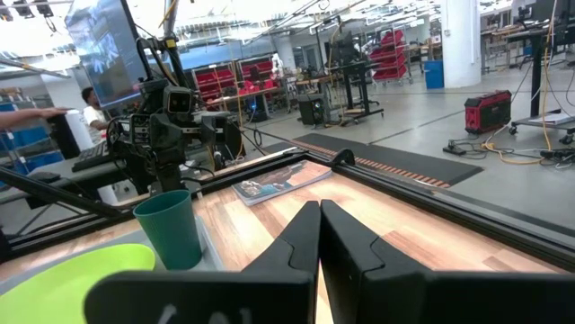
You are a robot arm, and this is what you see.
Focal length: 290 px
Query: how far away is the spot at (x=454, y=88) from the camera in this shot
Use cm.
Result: I'd estimate 526 centimetres.
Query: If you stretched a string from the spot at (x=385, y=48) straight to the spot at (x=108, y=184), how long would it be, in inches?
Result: That's roughly 207 inches.
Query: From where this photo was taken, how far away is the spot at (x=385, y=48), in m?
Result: 5.23 metres or so.
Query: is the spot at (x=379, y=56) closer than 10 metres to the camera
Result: yes
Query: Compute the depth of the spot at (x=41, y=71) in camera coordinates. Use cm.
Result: 459 centimetres or so.
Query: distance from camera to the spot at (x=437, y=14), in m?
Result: It's roughly 5.33 metres from the lens.
